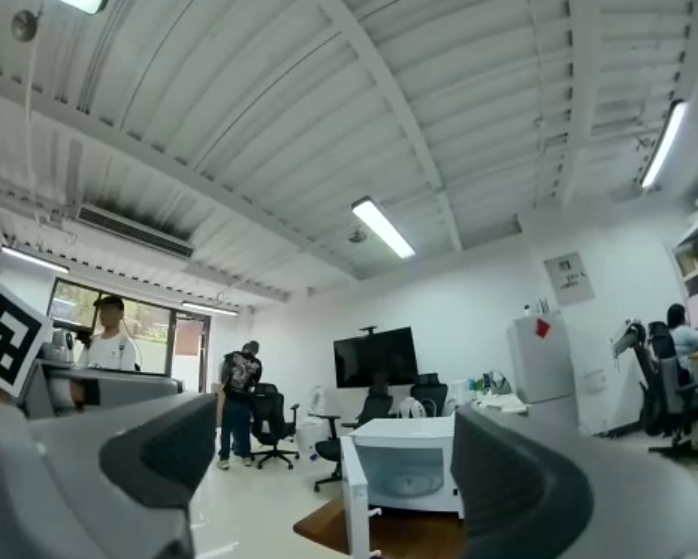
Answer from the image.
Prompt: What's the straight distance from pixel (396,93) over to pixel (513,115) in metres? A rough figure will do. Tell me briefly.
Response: Around 1.1 m.

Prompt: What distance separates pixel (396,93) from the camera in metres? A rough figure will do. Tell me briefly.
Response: Maybe 1.3 m.

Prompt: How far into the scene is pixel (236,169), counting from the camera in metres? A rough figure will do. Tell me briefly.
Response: Its depth is about 1.9 m.

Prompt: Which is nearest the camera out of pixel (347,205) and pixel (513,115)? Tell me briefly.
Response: The closer one is pixel (513,115).

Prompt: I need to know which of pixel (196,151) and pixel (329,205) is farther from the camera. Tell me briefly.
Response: Farther: pixel (329,205)

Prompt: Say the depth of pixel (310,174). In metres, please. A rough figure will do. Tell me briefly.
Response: That's 2.0 m.

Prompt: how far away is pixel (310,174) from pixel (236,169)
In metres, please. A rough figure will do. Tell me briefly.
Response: roughly 0.7 m

